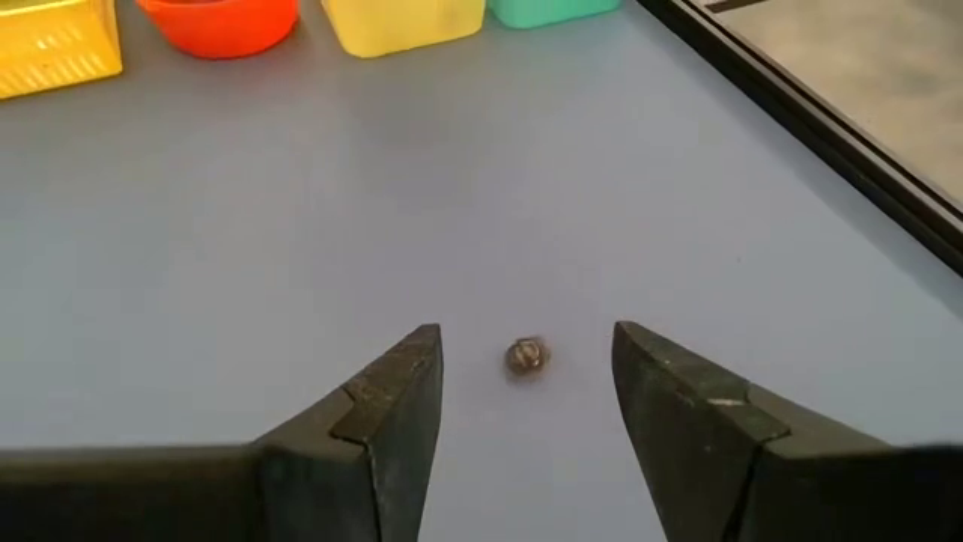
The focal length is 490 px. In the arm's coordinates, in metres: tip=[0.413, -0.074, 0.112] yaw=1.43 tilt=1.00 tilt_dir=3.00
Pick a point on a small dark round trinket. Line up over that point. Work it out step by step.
Small dark round trinket: at (525, 357)
Going straight down, the gripper lands at: (502, 484)
Error right in the image: about 0.012 m
Error up in the image: about 0.054 m
Image right, in the arm's axes = (cos(yaw), sin(yaw)) = (cos(1.43), sin(1.43)) = (0.140, 0.990)
Image up, in the arm's axes = (-sin(yaw), cos(yaw)) = (-0.990, 0.140)
Move = error right * image right + error up * image up = 0.012 * (0.140, 0.990) + 0.054 * (-0.990, 0.140) = (-0.052, 0.019) m
New position = tip + move = (0.413, -0.074) + (-0.052, 0.019) = (0.361, -0.055) m
Distance to move = sqrt((-0.052)^2 + 0.019^2) = 0.055 m
Already lined up (within 0.02 m)? 0.055 >= 0.02, so no
